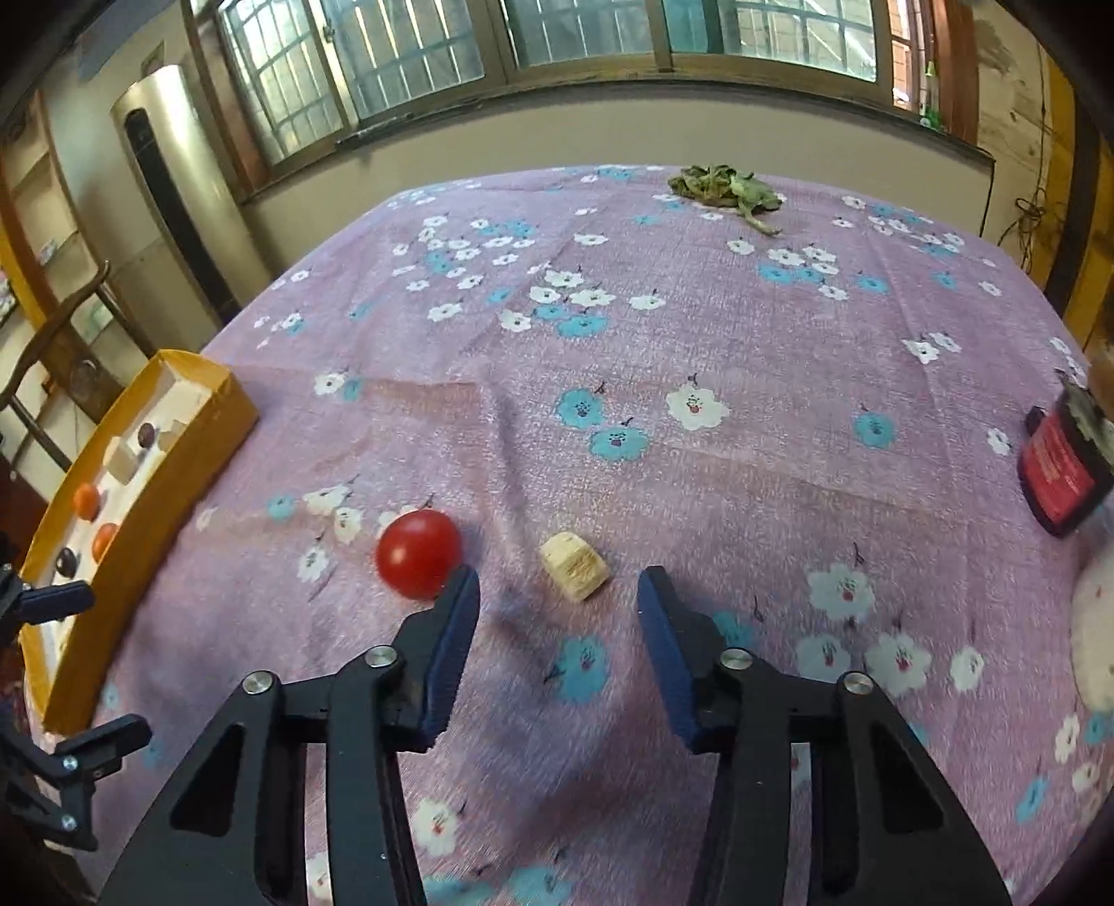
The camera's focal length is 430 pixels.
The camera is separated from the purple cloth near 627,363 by 20 centimetres.
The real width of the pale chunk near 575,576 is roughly 2 centimetres.
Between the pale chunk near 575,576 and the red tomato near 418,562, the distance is 5 centimetres.
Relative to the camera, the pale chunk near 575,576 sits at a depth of 12 centimetres.
